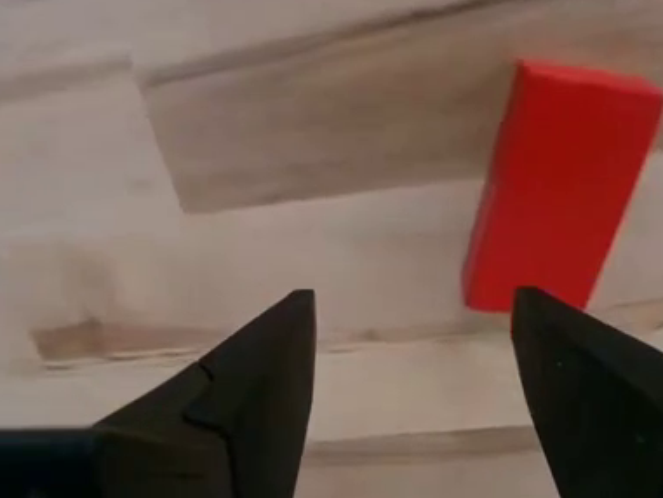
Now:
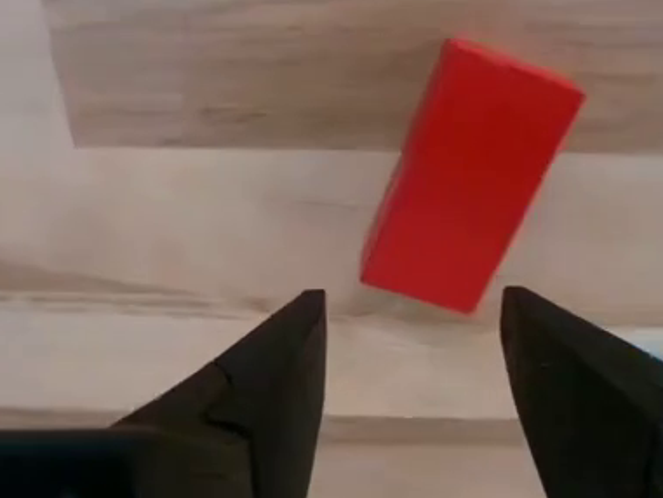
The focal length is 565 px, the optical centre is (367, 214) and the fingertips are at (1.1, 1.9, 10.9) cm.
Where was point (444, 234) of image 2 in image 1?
[543, 249]
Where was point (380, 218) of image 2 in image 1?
[474, 241]
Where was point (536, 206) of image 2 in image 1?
[636, 205]
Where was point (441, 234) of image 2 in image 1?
[539, 249]
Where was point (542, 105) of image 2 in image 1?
[624, 112]
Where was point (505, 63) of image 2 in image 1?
[577, 77]
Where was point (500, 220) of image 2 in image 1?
[600, 227]
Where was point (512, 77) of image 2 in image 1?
[587, 90]
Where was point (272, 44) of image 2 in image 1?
[349, 96]
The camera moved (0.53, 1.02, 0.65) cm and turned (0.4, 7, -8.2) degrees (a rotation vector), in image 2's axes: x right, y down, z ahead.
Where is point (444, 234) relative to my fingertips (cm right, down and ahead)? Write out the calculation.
Same point in image 1: (543, 249)
Lens distortion: small
Corrected for the turn = (543, 249) rotated by (-0.4, -7, 8.2) degrees = (463, 271)
Disparity in y = 271 - 234 = 37 px
Pixels from centre = 271 - 214 = 57 px
Depth = (focal length * move down - pixels from centre * move ahead) / disparity = (565 * 1.02 - 57 * 0.65) / 37 = (576.3 - 37.05) / 37 = 539.25 / 37 = 14.6 cm
Right of the camera = (x - centre x) * depth / focal length = (444 - 367) * 14.6 / 565 = 2.0 cm
Down from the camera = (y - centre y) * depth / focal length = (234 - 214) * 14.6 / 565 = 0.5 cm
From the fingertips = (right, down, depth) - fingertips = (2.0, 0.5, 14.6) - (1.1, 1.9, 10.9) = (0.9, -1.4, 3.7) cm
Would closing now pinch that exact spot? no
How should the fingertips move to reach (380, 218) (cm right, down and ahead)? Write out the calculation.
Same point in image 1: (474, 241)
Lens distortion: small
Corrected for the turn = (474, 241) rotated by (-0.4, -7, 8.2) degrees = (399, 254)
Disparity in y = 254 - 218 = 36 px
Pixels from centre = 254 - 214 = 40 px
Depth = (focal length * move down - pixels from centre * move ahead) / disparity = (565 * 1.02 - 40 * 0.65) / 36 = (576.3 - 26) / 36 = 550.3 / 36 = 15.3 cm
Right of the camera = (x - centre x) * depth / focal length = (380 - 367) * 15.3 / 565 = 0.4 cm
Down from the camera = (y - centre y) * depth / focal length = (218 - 214) * 15.3 / 565 = 0.1 cm
From the fingertips = (right, down, depth) - fingertips = (0.4, 0.1, 15.3) - (1.1, 1.9, 10.9) = (-0.7, -1.8, 4.4) cm
Would closing now pinch that exact spot? no
